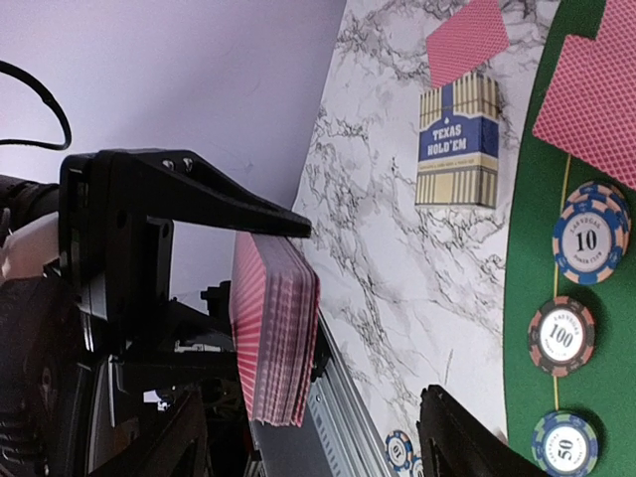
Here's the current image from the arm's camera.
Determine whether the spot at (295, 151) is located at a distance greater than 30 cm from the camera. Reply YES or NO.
YES
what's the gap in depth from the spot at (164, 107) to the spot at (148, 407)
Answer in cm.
235.7 cm
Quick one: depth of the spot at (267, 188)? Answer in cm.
62.1 cm
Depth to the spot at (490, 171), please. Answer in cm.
19.4 cm
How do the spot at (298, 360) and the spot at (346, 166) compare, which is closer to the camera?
the spot at (298, 360)
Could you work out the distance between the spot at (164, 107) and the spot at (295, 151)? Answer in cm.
23.9 cm
